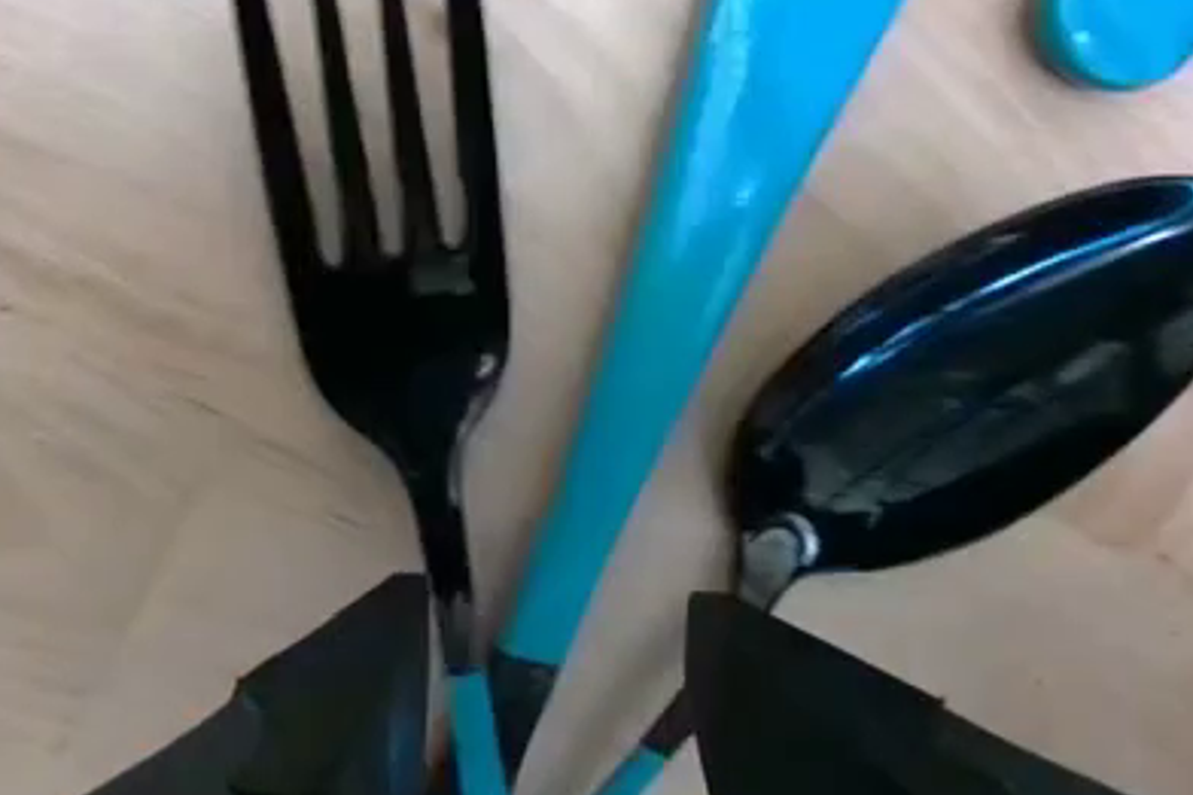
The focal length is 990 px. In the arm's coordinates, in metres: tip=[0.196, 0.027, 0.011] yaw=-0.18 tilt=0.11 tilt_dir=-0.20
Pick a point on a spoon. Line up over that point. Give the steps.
Spoon: at (987, 376)
Spot straight below the gripper: (540, 526)
Error right in the picture ≈ 0.049 m
Error up in the picture ≈ 0.022 m
Picture right, in the arm's axes = (cos(yaw), sin(yaw)) = (cos(-0.18), sin(-0.18)) = (0.984, -0.179)
Picture up, in the arm's axes = (-sin(yaw), cos(yaw)) = (0.179, 0.984)
Move = error right × picture right + error up × picture up = 0.049 × (0.984, -0.179) + 0.022 × (0.179, 0.984) = (0.052, 0.013) m
Target = tip + move = (0.196, 0.027) + (0.052, 0.013) = (0.248, 0.040) m
Distance to move = √(0.052² + 0.013²) = 0.054 m
Lined up to begin with (within 0.02 m)? 0.054 ≥ 0.02, so no
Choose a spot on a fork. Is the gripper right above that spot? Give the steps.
Fork: at (403, 342)
Spot straight below the gripper: (540, 526)
Error right in the picture ≈ -0.018 m
Error up in the picture ≈ 0.024 m
Picture right, in the arm's axes = (cos(yaw), sin(yaw)) = (cos(-0.18), sin(-0.18)) = (0.984, -0.179)
Picture up, in the arm's axes = (-sin(yaw), cos(yaw)) = (0.179, 0.984)
Move = error right × picture right + error up × picture up = -0.018 × (0.984, -0.179) + 0.024 × (0.179, 0.984) = (-0.013, 0.027) m
Target = tip + move = (0.196, 0.027) + (-0.013, 0.027) = (0.183, 0.054) m
Distance to move = √((-0.013)² + 0.027²) = 0.030 m
Lined up (within 0.02 m)? 0.030 ≥ 0.02, so no
